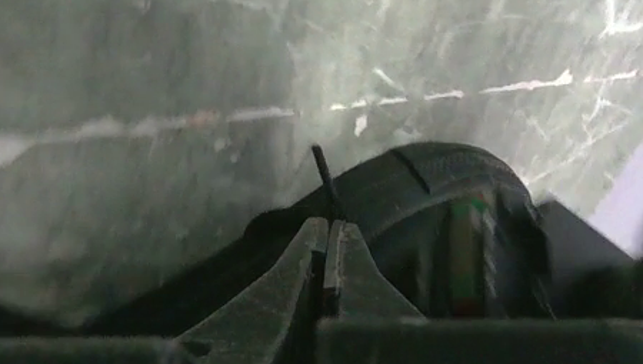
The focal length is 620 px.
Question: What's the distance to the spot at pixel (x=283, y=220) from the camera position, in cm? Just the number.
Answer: 21.4

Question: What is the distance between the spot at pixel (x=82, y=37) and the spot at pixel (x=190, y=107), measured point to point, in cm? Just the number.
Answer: 3.7

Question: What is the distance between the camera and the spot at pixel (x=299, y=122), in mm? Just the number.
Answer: 192

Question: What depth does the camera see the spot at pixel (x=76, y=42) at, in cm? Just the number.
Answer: 12.6

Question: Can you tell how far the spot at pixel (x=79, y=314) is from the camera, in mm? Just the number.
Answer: 179

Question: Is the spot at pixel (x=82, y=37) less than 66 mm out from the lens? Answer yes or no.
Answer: No.

